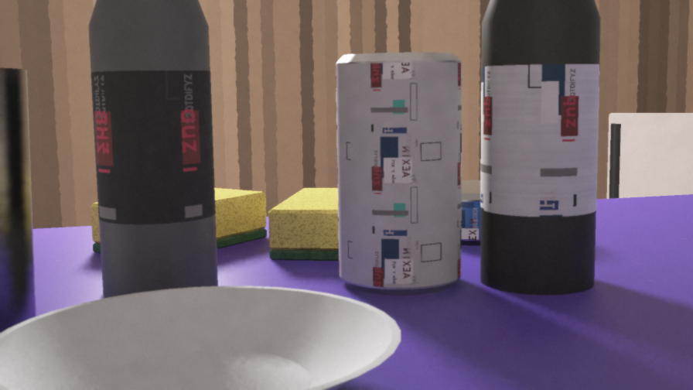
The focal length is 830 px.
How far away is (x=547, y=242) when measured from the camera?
1.360ft

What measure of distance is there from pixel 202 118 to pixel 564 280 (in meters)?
0.200

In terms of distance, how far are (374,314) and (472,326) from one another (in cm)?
7.4

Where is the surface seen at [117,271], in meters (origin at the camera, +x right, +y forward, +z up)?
(-0.115, 0.416, -0.038)

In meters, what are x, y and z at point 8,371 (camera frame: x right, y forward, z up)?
(-0.108, 0.264, -0.056)

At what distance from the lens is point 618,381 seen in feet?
0.970

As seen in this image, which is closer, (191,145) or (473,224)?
(191,145)

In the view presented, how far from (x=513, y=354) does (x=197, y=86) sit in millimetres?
203

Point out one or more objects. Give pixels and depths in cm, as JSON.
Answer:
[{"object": "can", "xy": [399, 172], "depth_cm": 41.0}]

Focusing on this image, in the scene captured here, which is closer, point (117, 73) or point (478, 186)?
point (117, 73)

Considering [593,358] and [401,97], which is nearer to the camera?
[593,358]

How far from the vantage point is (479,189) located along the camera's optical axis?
0.566m

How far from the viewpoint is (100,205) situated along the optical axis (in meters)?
0.420

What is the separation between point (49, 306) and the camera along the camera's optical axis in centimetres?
41.1

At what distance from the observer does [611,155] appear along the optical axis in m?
2.367

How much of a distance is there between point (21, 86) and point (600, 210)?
0.496 metres

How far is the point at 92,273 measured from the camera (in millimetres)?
484

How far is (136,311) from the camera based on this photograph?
335 mm
